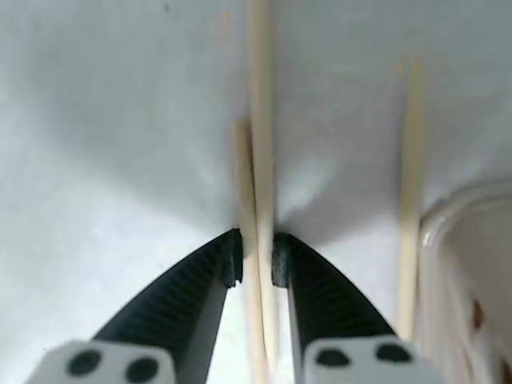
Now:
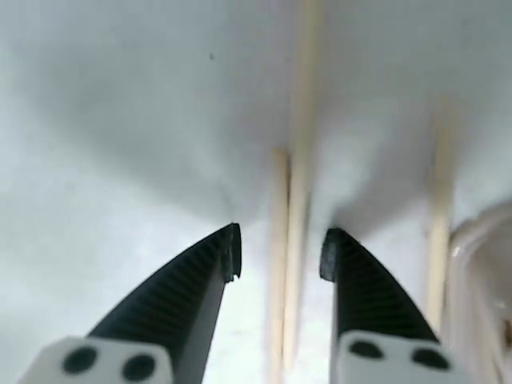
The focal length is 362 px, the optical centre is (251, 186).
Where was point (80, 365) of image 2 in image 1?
on the gripper
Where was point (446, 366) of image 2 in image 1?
on the gripper
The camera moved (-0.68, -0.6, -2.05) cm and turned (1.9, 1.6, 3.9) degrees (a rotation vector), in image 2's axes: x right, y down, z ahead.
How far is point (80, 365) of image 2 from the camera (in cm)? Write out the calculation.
Match in image 1: it moves with the camera, so can't triangulate
Depth by eye: about 7.2 cm
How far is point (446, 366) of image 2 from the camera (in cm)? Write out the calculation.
Match in image 1: it moves with the camera, so can't triangulate
Depth by eye: about 7.2 cm
